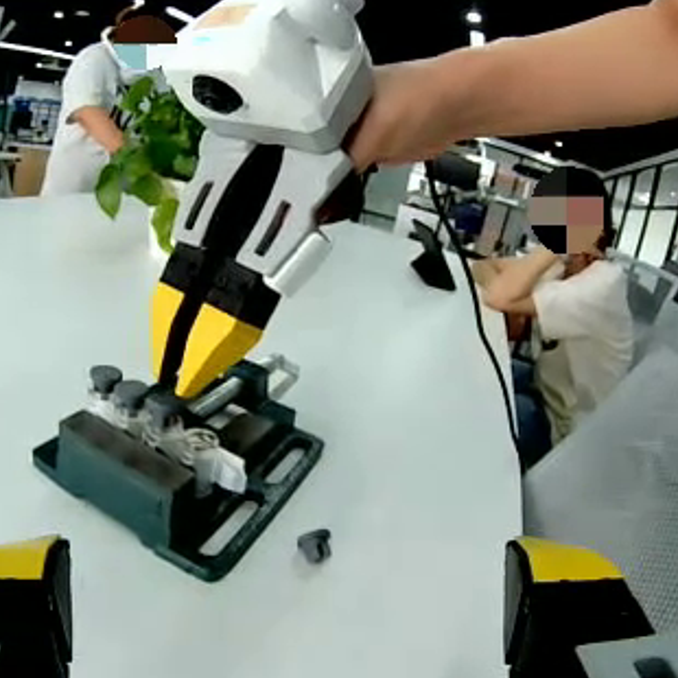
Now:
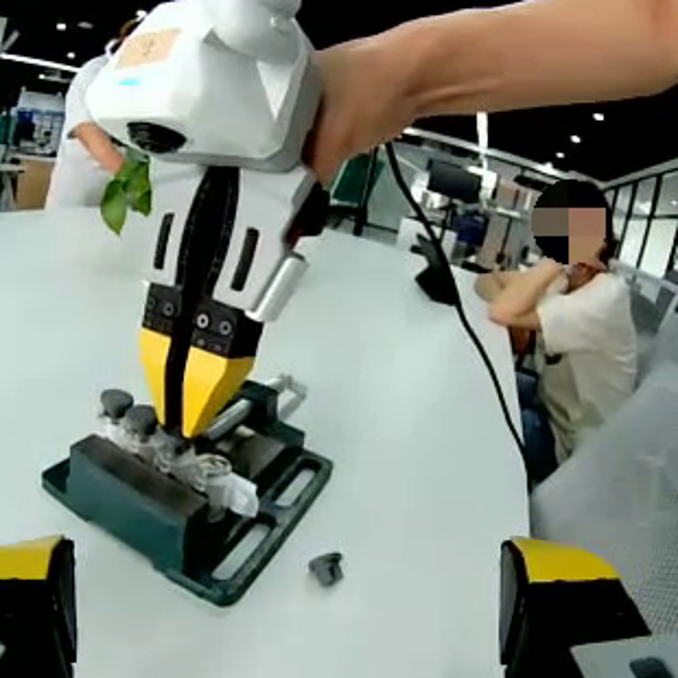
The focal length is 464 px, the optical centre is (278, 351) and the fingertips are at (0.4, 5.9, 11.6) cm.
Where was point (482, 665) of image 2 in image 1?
[484, 663]
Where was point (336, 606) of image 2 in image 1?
[326, 585]
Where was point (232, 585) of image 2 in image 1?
[220, 561]
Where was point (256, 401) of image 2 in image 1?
[247, 380]
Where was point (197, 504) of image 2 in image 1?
[184, 477]
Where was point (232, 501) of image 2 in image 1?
[220, 476]
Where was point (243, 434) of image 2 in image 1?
[234, 412]
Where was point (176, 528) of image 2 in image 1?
[163, 502]
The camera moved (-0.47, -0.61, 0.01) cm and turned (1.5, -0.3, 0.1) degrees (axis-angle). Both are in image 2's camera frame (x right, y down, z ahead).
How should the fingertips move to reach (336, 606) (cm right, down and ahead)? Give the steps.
Same point in image 1: (326, 585)
Lens distortion: too large to triangulate
Depth ≈ 21.4 cm
Right of the camera ≈ 3.0 cm
Down from the camera ≈ 13.3 cm
From the fingertips = (right, down, depth) - fingertips = (3.0, 13.3, 21.4) - (0.4, 5.9, 11.6) = (2.6, 7.4, 9.8) cm
Between the fingers? no
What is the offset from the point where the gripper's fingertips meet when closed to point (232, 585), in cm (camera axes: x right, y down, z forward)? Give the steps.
Same point in image 1: (220, 561)
Lens distortion: noticeable, but triangulation still works here
With the camera's turn undone = (220, 561) rotated by (-1.5, 0.3, -0.1) degrees = (222, 576)
Disparity in x = 222 - 232 = -10 px
Pixels from centre = 222 - 278 = -56 px
Depth = (focal length · move right - pixels from centre · move ahead) / disparity = (464 · (-0.47) - (-56) · 0.01) / (-10) = (-218.08 - (-0.56)) / (-10) = -217.52 / (-10) = 21.8 cm
Right of the camera ≈ -2.4 cm
Down from the camera ≈ 12.2 cm
From the fingertips = (right, down, depth) - fingertips = (-2.4, 12.2, 21.8) - (0.4, 5.9, 11.6) = (-2.8, 6.3, 10.2) cm
Between the fingers? no
